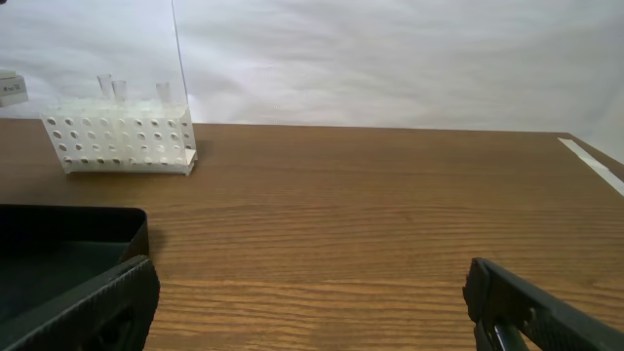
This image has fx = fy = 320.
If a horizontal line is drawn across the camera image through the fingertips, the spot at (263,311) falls below it.
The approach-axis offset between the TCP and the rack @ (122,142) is 31 cm.
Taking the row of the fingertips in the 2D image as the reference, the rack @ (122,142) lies above it.
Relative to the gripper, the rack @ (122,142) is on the left.
